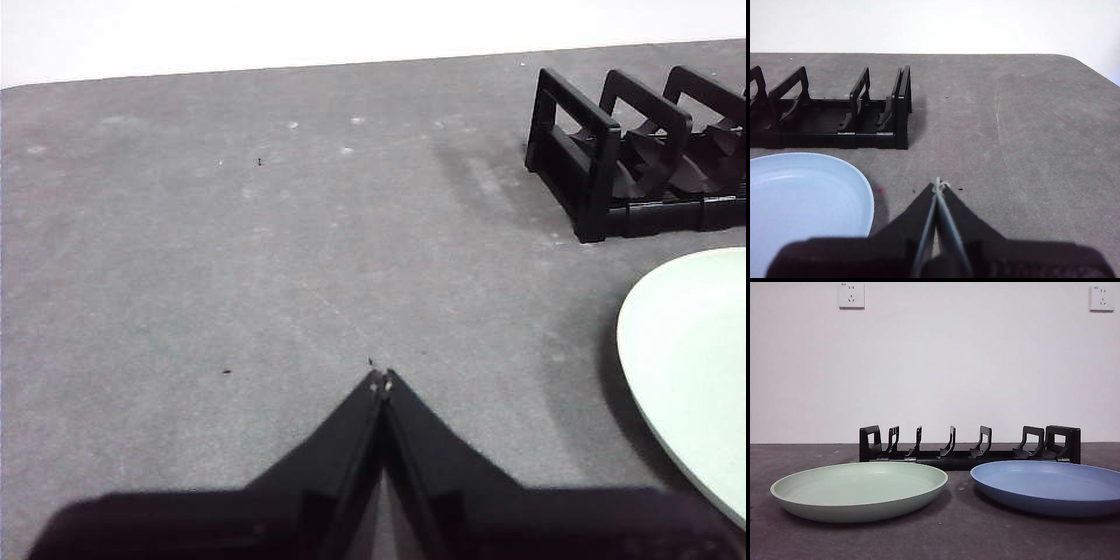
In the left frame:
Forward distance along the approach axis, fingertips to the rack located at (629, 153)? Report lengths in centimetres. 27.4 centimetres.
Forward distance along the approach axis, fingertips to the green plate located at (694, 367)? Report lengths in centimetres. 10.5 centimetres.
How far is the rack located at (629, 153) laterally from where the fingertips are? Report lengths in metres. 0.178 metres right.
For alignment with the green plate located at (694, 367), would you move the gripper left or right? Right.
